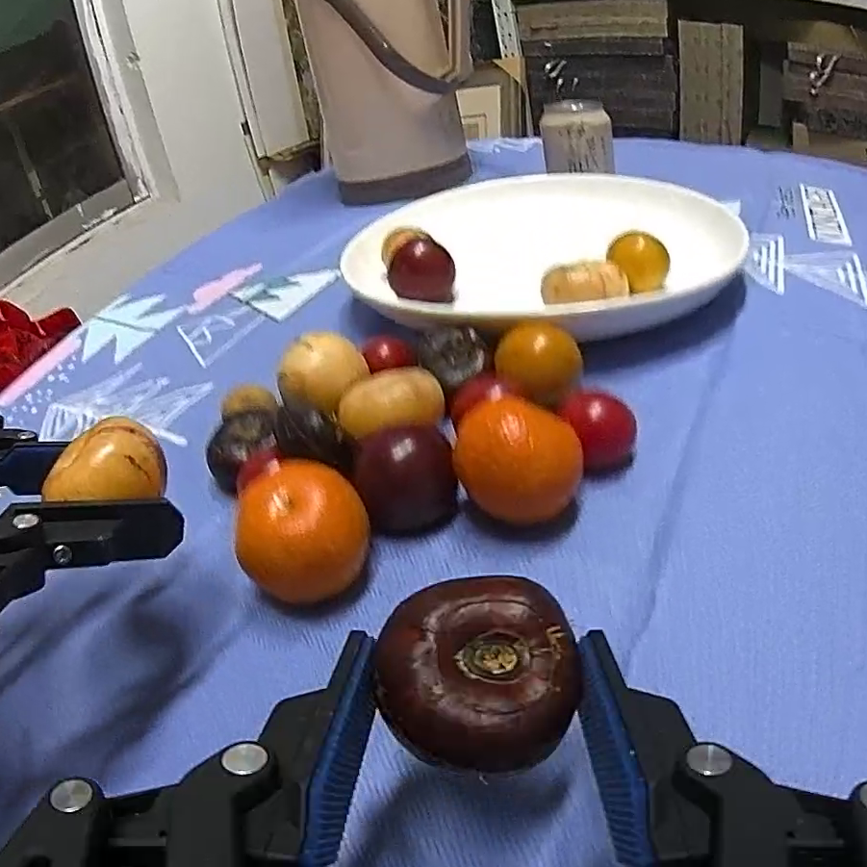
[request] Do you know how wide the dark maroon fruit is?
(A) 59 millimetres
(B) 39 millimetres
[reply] (B)
